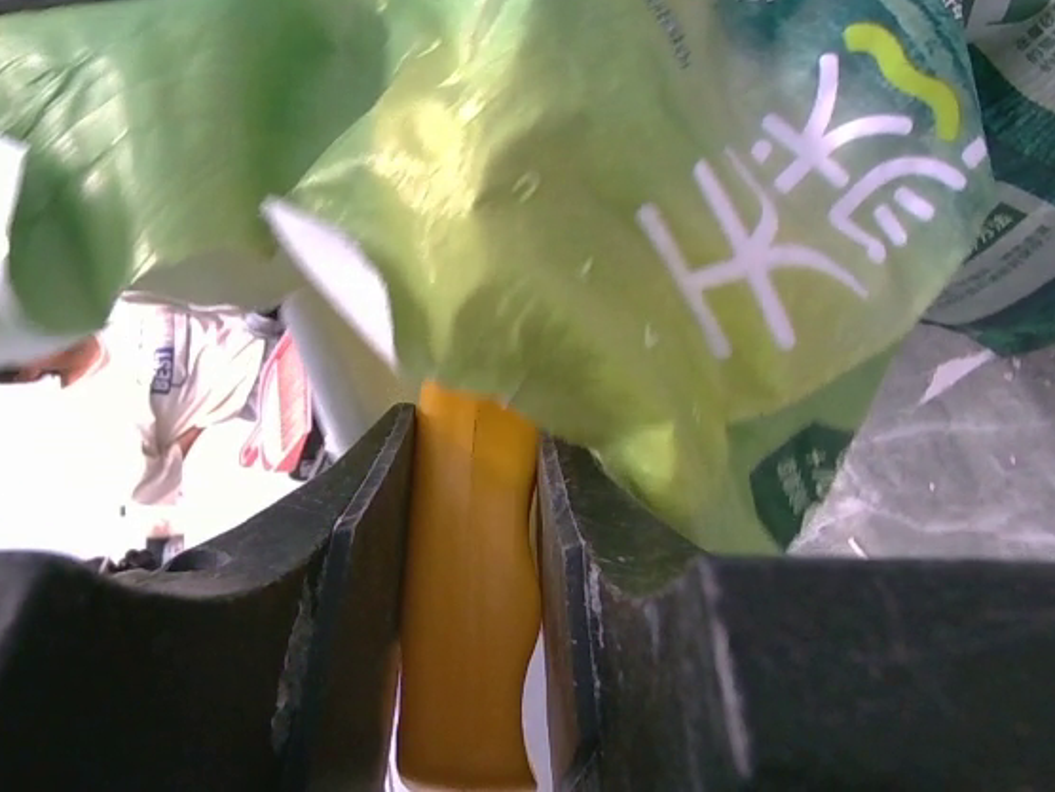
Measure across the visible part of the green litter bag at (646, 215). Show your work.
Real size ≈ 14.5 cm
Edges: (14, 215), (987, 215)
Size in pixels = 987 − 14 = 973 px
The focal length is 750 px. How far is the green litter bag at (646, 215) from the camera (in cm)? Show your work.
Distance from the camera = focal length × real size ÷ size in pixels = 750 × 14.5 ÷ 973 = 11.2 cm
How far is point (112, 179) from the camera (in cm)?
10.7
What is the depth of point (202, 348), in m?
1.638
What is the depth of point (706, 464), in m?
0.110
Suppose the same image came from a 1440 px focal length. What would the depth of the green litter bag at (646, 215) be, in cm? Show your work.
Distance from the camera = focal length × real size ÷ size in pixels = 1440 × 14.5 ÷ 973 = 21.5 cm
